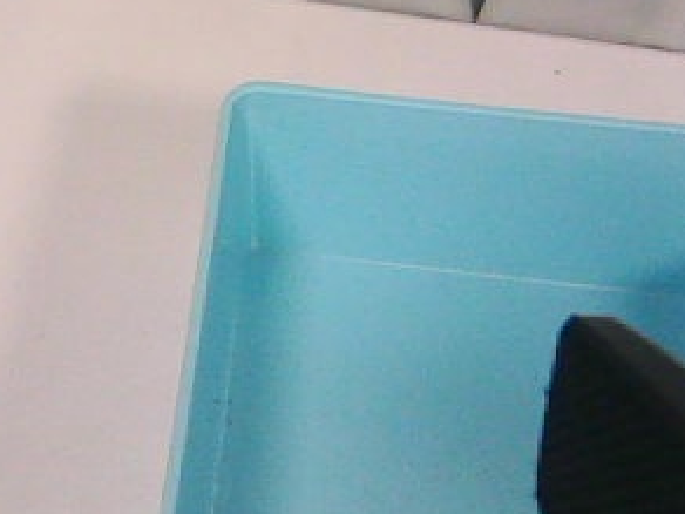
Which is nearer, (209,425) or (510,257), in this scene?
(209,425)

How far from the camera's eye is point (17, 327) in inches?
18.64

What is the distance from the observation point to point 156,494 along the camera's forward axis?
0.444 m

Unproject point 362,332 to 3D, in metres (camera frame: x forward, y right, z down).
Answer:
(0.487, 0.008, 0.030)

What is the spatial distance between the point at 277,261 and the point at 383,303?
0.047 metres

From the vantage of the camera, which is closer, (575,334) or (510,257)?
(575,334)

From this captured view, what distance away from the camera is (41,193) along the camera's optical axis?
0.507 m

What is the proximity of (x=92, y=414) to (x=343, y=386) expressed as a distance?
0.100 meters

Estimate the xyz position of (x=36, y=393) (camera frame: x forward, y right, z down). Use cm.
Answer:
(45.9, -12.2, 5.4)

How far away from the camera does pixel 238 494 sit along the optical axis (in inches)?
17.57

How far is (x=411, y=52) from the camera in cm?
57.3

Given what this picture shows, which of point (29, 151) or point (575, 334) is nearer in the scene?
point (575, 334)

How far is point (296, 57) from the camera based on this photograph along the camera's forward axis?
1.850 feet

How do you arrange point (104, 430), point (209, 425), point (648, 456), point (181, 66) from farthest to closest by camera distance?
point (181, 66) → point (104, 430) → point (209, 425) → point (648, 456)

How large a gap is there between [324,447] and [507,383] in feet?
0.260

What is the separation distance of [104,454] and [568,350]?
14.24 inches

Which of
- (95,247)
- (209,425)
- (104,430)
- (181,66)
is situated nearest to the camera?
(209,425)

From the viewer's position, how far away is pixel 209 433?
0.416 metres

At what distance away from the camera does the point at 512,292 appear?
0.504 metres

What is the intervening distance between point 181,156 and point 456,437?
0.173m

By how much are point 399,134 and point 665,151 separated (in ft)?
0.306

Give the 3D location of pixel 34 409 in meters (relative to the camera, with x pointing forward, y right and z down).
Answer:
(0.456, -0.121, 0.060)

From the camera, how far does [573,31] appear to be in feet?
1.905
